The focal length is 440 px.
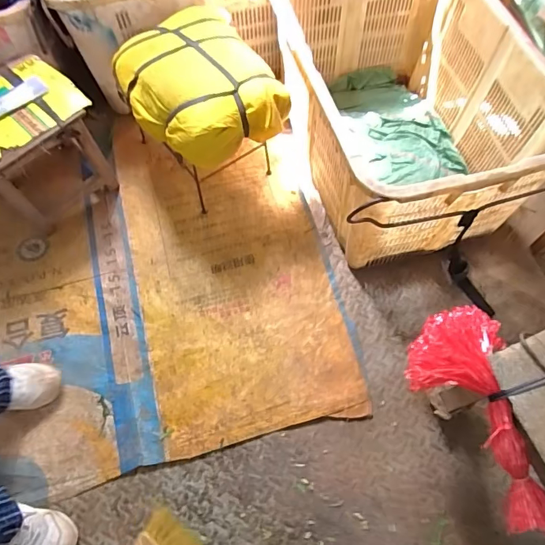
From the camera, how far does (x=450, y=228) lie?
894 millimetres

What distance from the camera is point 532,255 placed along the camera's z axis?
1.014m

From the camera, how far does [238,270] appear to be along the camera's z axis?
3.413 ft

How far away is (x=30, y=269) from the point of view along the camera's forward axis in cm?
103.9

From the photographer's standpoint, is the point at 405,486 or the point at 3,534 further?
the point at 405,486

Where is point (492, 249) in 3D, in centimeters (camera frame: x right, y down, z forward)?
(52.9, -5.5, 103.3)

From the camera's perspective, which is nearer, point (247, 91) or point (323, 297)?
point (247, 91)

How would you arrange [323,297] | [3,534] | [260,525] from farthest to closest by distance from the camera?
[323,297] → [260,525] → [3,534]

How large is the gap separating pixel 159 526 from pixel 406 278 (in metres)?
0.713

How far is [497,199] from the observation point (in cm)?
82.8

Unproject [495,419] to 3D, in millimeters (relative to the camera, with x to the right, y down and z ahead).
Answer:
(329, 217, 632)

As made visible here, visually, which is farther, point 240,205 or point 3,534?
point 240,205

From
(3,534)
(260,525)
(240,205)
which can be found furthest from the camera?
(240,205)

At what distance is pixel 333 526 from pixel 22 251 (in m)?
0.912

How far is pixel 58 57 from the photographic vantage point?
3.383 feet

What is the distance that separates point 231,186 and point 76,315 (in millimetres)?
483

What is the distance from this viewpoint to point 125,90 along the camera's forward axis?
93.8 cm

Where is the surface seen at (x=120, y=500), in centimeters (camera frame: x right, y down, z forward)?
(-28.9, 43.7, 84.6)

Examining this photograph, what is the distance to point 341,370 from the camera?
0.926 metres

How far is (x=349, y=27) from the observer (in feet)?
3.624

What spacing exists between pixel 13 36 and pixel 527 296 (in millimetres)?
1255

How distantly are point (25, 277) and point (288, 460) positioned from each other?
71.8cm

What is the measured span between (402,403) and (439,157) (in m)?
0.641
